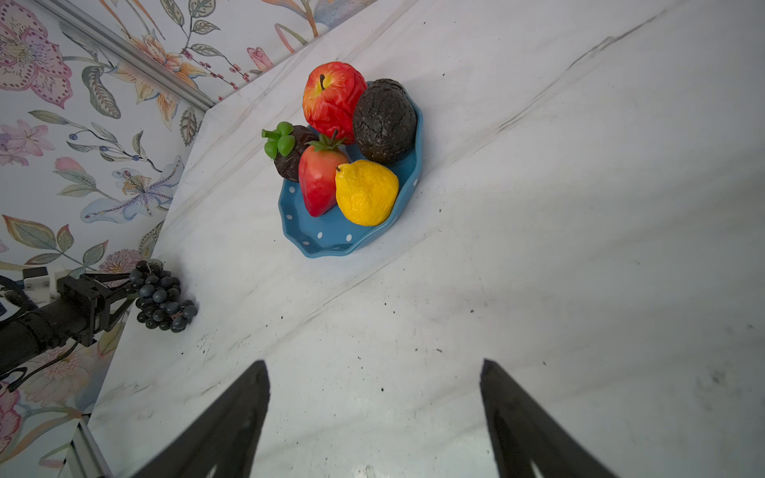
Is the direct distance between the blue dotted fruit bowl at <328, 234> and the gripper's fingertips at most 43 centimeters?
yes
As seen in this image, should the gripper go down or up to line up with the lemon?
up
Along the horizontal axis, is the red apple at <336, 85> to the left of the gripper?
yes
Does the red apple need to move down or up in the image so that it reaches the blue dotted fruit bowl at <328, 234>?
down
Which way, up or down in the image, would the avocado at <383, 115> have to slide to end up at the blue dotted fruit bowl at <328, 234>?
down
